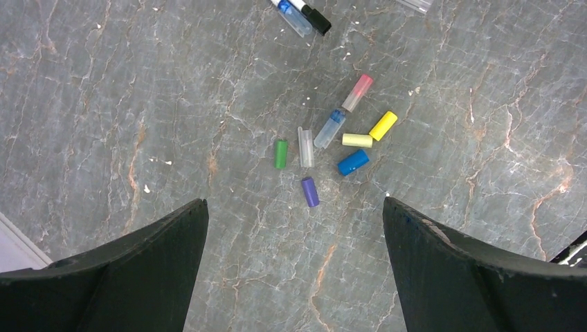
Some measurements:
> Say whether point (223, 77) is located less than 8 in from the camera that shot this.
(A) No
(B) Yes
A
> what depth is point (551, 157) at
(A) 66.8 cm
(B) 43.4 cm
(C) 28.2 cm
C
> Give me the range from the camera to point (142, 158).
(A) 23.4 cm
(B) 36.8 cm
B
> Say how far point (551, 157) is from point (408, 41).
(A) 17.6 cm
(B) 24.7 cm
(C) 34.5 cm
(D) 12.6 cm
A
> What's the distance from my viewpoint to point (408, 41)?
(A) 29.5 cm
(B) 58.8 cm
A
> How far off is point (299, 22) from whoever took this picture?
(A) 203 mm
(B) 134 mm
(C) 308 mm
C
